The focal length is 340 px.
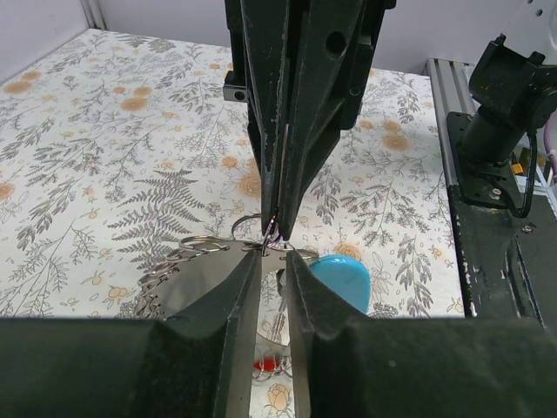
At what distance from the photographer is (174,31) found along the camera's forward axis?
0.74 m

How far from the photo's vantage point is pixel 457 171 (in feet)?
1.45

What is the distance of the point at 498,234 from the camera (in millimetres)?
378

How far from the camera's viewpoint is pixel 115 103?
527 mm

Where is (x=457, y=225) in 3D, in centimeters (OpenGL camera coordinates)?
(20.4, -1.3, -38.8)

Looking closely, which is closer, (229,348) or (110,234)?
(229,348)

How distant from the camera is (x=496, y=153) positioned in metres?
0.43

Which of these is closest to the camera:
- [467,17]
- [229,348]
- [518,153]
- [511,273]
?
[229,348]

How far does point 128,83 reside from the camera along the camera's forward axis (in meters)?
0.57

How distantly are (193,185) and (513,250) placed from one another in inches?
14.60

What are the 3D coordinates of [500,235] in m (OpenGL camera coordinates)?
(0.248, -0.025, -0.378)

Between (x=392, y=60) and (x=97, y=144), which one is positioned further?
(x=392, y=60)

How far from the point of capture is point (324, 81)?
132mm

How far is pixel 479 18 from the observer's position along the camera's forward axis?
62.1 cm

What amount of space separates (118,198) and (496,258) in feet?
1.40

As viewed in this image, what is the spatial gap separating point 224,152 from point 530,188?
37.3 cm

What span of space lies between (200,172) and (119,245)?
132 mm

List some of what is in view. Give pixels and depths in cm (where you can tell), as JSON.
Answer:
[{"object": "small metal keyring", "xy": [277, 237]}, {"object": "blue-tagged key", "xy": [341, 277], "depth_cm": 16.8}, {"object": "red tag", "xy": [268, 360], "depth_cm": 27.6}]
